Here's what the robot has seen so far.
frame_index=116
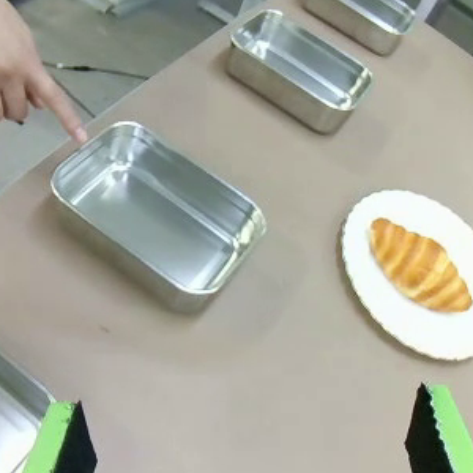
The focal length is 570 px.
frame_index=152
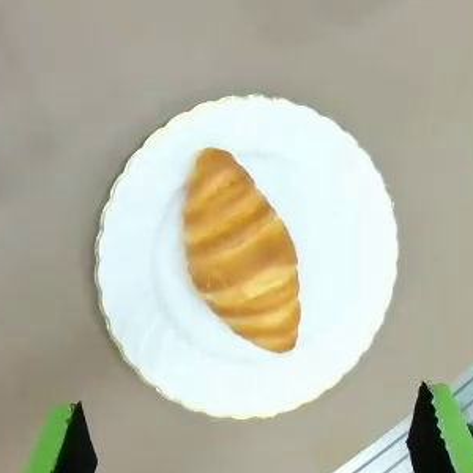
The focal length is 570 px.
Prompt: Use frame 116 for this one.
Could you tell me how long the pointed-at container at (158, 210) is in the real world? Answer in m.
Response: Approximately 0.188 m.

